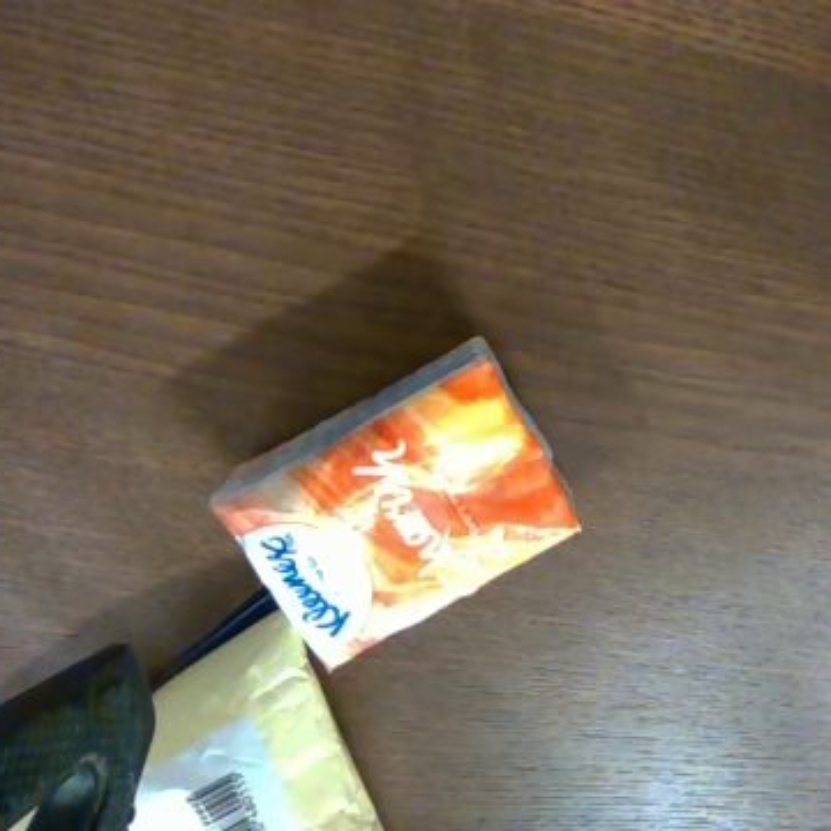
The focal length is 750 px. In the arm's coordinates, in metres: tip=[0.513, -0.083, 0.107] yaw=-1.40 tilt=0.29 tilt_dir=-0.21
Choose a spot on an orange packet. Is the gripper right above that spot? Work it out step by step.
Orange packet: at (407, 504)
Spot straight below the gripper: (480, 495)
Gap right in the image ≈ -0.017 m
Gap up in the image ≈ -0.002 m
Image right, in the arm's axes = (cos(yaw), sin(yaw)) = (cos(-1.40), sin(-1.40)) = (0.170, -0.985)
Image up, in the arm's axes = (-sin(yaw), cos(yaw)) = (0.985, 0.170)
Move = gap right * image right + gap up * image up = -0.017 * (0.170, -0.985) + (-0.002) * (0.985, 0.170) = (-0.005, 0.016) m
New position = tip + move = (0.513, -0.083) + (-0.005, 0.016) = (0.508, -0.067) m
Length of the move = sqrt((-0.005)^2 + 0.016^2) = 0.017 m
Lined up (within 0.02 m)? 0.017 < 0.02, so yes
